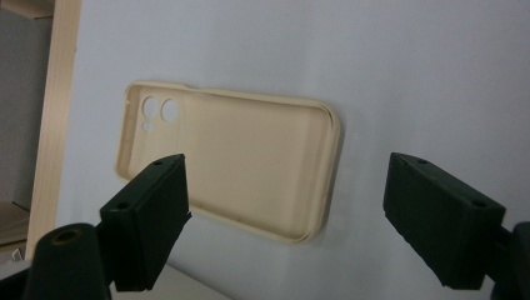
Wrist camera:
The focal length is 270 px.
Any idea how wide the case is?
approx. 8.2 cm

What's the z-distance of the case from the camera?
approx. 17.1 cm

